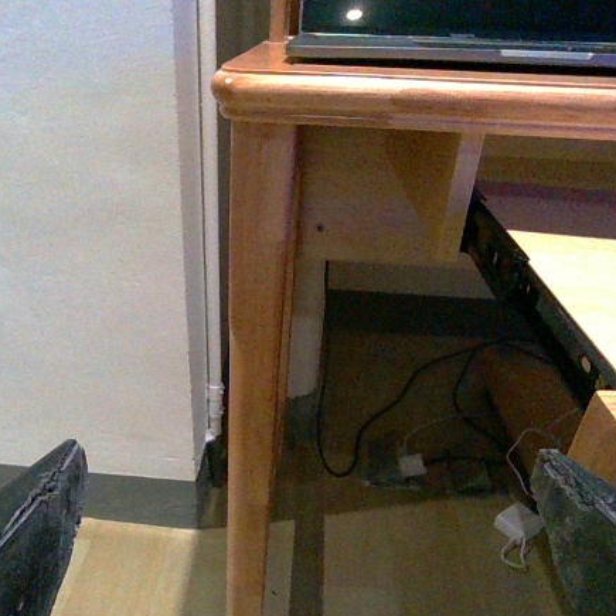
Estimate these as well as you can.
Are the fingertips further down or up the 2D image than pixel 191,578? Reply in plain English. The fingertips are further up in the 2D image.
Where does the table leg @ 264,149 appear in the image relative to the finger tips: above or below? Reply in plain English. The table leg @ 264,149 appears above the finger tips in the image.
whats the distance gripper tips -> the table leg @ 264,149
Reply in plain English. The table leg @ 264,149 sits 27.4 cm from the gripper's fingertips.
